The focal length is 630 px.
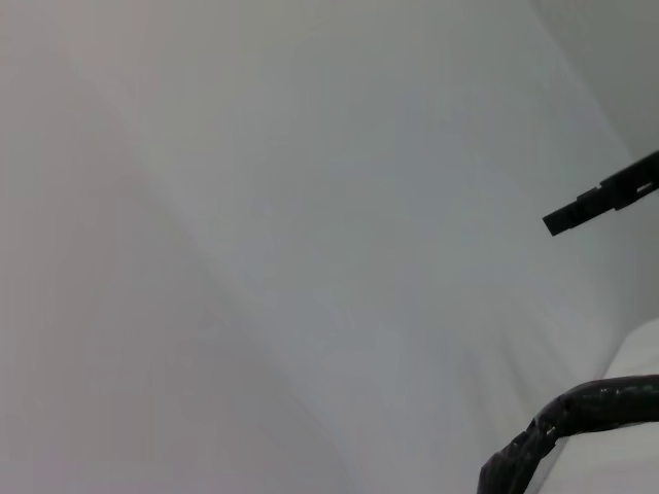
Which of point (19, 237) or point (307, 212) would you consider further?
point (307, 212)

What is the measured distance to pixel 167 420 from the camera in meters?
0.348

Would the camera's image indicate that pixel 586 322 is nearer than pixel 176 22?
No

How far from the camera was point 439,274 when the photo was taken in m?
0.505

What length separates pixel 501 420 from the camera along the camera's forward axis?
486mm

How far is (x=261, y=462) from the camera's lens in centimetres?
36.8

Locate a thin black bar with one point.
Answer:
(602, 197)

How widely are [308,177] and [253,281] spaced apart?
0.100 m

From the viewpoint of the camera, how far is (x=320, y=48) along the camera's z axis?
522mm

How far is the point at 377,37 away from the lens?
0.566m

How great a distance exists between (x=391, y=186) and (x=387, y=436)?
0.650ft

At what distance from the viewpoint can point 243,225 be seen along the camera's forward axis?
421mm

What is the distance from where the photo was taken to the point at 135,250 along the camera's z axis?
37.5 centimetres

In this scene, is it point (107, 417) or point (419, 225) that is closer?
point (107, 417)

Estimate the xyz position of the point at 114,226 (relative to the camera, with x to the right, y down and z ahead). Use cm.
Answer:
(-12.3, -1.4, 37.3)

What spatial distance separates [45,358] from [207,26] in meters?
0.266

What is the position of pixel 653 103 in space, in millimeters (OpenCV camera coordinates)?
(377, -167, 723)

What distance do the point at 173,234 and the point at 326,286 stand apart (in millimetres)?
113
